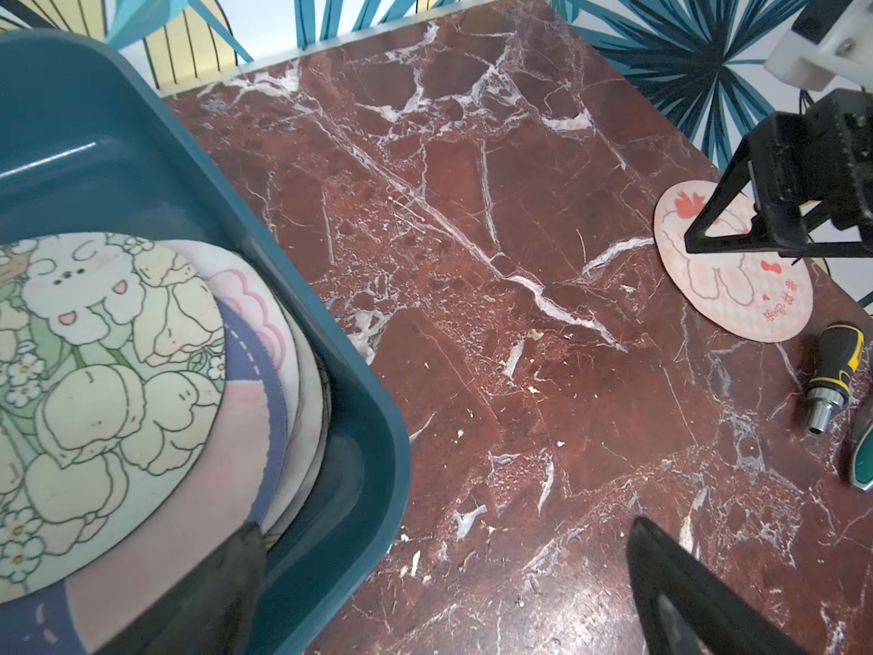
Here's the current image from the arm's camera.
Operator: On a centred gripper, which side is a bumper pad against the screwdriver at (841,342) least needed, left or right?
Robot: left
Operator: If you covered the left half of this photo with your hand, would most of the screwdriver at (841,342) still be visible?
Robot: yes
